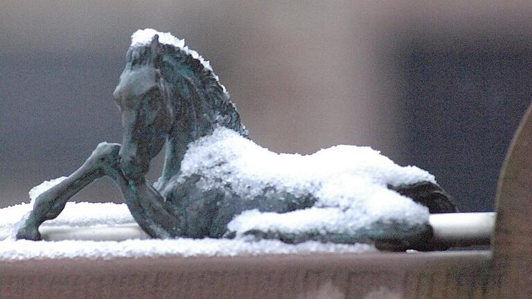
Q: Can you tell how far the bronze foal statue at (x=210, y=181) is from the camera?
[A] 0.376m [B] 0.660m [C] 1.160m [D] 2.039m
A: [B] 0.660m
